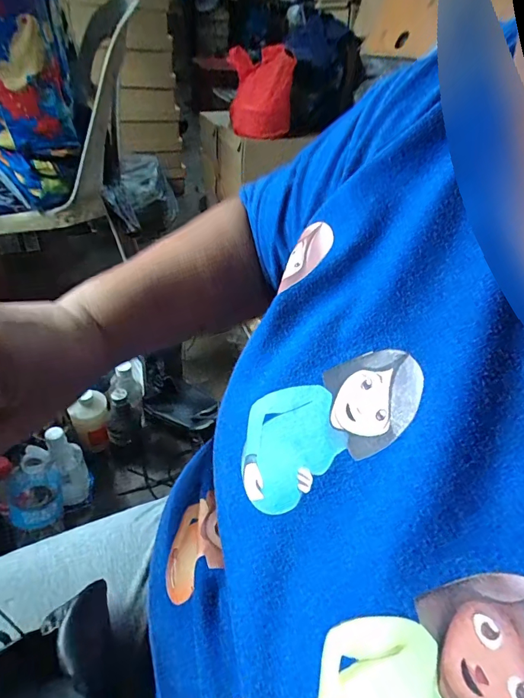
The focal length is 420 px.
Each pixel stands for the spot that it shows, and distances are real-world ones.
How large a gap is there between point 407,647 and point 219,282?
0.259 m

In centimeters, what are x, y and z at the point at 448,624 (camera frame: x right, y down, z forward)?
(5.7, 8.4, 12.9)

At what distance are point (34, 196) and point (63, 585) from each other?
76.8cm

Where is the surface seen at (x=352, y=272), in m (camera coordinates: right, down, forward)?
(0.044, -0.037, 0.204)

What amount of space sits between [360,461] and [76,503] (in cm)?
78.5

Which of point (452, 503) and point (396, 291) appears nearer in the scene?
point (452, 503)

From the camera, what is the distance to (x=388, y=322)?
18.5cm

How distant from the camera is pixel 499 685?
0.391 ft

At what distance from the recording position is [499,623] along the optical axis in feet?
0.412

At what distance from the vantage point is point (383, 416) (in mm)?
174

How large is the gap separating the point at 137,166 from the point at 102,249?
358mm

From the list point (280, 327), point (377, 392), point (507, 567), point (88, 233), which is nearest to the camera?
point (507, 567)

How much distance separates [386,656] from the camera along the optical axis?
13.1 cm

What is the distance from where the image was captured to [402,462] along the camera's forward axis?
0.157m

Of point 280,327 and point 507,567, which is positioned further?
point 280,327

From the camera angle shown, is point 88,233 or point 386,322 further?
point 88,233

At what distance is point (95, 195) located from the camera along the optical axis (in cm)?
93.1

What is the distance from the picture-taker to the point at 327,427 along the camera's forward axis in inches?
7.24

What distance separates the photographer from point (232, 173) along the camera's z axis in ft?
3.834

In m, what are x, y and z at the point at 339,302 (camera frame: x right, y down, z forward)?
(0.037, -0.022, 0.202)

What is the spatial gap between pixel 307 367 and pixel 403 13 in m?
0.979

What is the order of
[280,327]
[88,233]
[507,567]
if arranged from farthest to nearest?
1. [88,233]
2. [280,327]
3. [507,567]

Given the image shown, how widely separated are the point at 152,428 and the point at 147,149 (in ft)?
4.653
